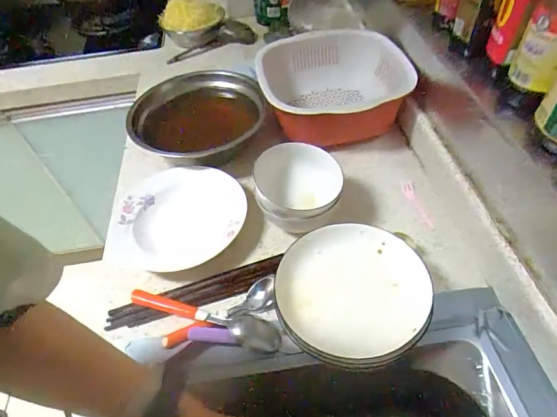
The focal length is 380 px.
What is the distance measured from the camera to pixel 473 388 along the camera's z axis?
1.376 feet

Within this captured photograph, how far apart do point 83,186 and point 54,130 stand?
0.653 feet

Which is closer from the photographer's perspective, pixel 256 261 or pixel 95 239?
pixel 256 261

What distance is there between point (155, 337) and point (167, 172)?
27.1 centimetres

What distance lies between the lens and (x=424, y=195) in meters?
0.600

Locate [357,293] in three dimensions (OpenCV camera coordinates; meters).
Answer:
(0.097, 0.105, 0.463)

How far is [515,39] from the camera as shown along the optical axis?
1.532 feet

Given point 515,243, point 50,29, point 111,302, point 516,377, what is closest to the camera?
point 516,377

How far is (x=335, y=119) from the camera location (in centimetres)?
61.2

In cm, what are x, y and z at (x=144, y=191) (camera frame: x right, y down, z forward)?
(-21.5, -2.7, 60.3)

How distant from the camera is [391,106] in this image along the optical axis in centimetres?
60.0

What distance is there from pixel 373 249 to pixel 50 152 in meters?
1.024

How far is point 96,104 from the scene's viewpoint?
3.171 ft

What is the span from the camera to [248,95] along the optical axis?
0.747 metres

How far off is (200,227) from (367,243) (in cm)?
24.7

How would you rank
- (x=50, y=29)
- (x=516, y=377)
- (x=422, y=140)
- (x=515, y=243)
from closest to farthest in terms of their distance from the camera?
(x=516, y=377)
(x=515, y=243)
(x=422, y=140)
(x=50, y=29)

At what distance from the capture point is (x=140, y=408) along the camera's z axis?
326mm

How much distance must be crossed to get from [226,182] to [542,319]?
0.442 meters

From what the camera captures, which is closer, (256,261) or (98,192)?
(256,261)

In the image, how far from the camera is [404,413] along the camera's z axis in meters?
0.439

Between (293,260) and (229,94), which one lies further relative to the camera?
(229,94)

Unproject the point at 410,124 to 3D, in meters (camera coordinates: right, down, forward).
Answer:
(0.229, -0.146, 0.652)

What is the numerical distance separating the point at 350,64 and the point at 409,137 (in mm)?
223
